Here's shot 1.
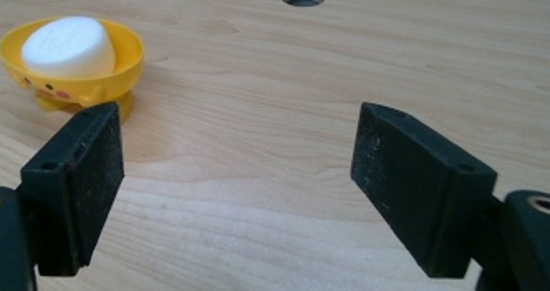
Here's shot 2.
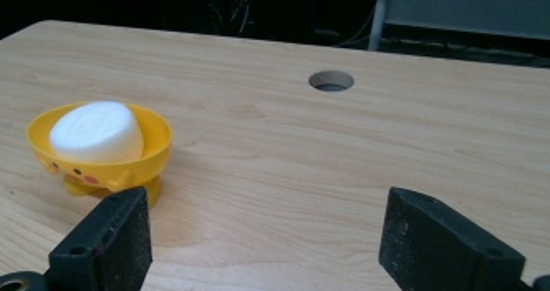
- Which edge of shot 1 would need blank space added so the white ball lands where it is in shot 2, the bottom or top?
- Top.
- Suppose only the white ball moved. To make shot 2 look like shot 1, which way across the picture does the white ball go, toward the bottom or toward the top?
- Toward the top.
